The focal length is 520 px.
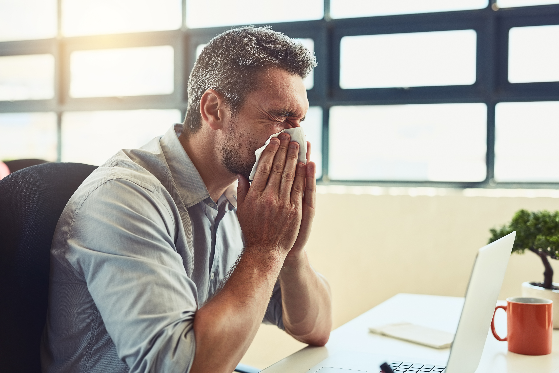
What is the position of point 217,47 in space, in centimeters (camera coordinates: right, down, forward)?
(-15, -34, 125)

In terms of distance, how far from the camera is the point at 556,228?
133 cm

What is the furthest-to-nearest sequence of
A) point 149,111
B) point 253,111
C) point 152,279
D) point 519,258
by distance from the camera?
point 149,111, point 519,258, point 253,111, point 152,279

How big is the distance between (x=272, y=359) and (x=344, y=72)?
4.92 ft

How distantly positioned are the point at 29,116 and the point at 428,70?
2.33 m

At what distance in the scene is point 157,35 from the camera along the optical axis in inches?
115

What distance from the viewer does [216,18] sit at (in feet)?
9.35

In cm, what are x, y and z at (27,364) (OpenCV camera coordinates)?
(-47, 33, 96)

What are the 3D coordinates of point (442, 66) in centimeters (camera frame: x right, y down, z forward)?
(80, -59, 253)

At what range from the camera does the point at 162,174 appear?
1.10 m

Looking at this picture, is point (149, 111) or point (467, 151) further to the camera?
point (149, 111)

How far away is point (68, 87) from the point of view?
10.2 feet

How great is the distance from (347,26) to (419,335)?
1832 millimetres

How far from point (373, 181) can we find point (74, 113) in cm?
180

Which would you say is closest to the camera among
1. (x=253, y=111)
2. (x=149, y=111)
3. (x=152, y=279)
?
(x=152, y=279)

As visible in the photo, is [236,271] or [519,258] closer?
[236,271]

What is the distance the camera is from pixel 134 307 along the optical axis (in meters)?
0.81

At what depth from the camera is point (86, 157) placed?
306 cm

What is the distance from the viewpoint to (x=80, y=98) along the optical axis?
307 centimetres

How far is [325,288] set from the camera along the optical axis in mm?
1317

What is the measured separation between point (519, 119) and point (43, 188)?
2156 mm

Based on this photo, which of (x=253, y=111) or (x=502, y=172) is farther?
(x=502, y=172)

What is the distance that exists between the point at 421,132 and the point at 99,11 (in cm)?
197
